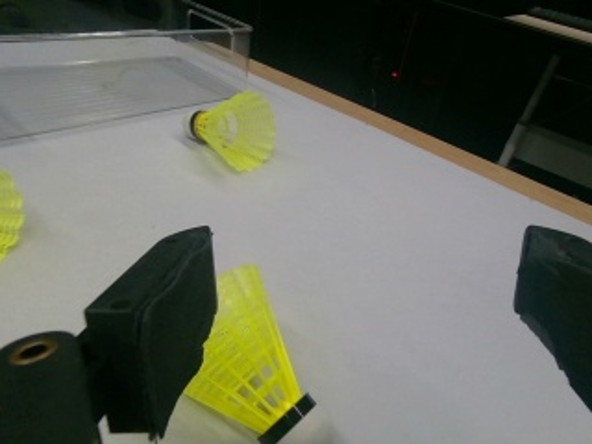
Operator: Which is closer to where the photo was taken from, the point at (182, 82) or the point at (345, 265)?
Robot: point at (345, 265)
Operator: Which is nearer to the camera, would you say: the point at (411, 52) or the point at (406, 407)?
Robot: point at (406, 407)
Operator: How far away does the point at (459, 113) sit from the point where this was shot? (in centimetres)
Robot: 157.0
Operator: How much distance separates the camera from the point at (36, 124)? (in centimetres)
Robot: 34.2
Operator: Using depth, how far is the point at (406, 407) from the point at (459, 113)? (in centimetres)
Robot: 159.8
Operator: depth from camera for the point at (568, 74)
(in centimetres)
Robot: 136.2
